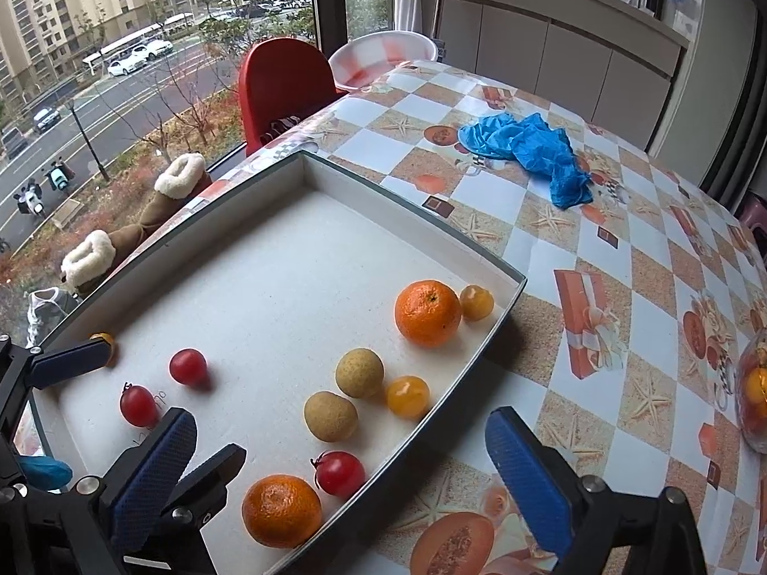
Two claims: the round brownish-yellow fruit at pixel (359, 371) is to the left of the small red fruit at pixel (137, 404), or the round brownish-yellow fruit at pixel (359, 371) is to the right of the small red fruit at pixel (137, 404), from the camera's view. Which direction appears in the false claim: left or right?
Left.
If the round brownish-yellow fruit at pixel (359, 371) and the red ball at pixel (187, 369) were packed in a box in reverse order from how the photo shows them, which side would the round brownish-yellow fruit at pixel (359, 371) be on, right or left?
Left.
